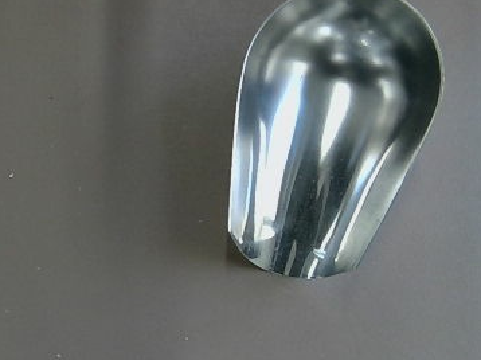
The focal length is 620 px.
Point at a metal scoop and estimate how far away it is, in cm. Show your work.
Location: (333, 143)
Edge pixels: (247, 55), (433, 117)
Size in the image = √((433 - 247)² + (117 - 55)²) = 196 px
Actual size ≈ 9.5 cm
Depth = focal length · actual size / size in the image = 620 · 9.5 / 196 = 30.1 cm
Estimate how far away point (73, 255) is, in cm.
34.2
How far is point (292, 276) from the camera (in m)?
0.322
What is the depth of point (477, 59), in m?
0.342
